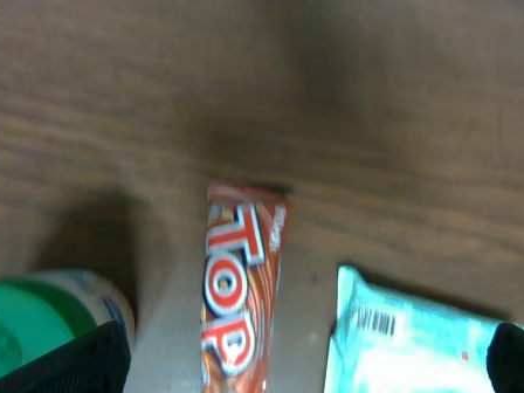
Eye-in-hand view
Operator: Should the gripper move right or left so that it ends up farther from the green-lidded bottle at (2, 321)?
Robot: right
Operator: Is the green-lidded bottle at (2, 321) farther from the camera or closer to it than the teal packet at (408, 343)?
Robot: closer
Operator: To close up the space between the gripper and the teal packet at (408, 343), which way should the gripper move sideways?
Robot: right
